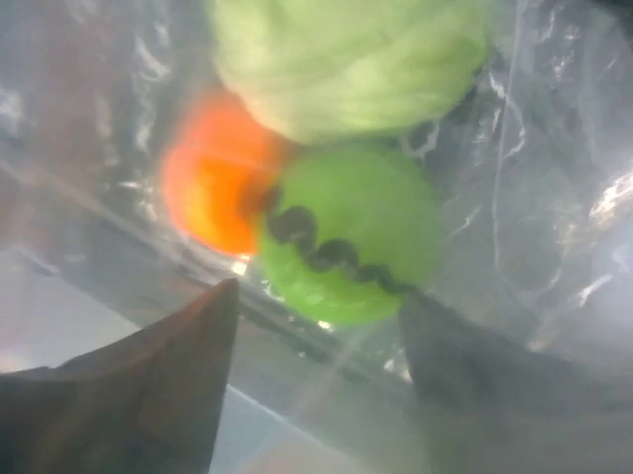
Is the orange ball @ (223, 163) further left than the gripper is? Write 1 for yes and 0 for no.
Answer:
1
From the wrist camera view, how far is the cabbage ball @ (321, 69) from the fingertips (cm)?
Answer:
7.8 cm.
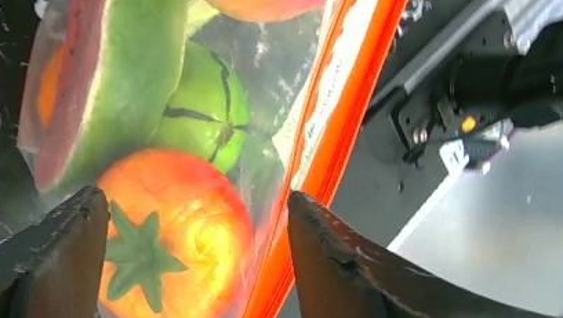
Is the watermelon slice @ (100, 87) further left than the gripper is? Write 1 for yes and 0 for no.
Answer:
1
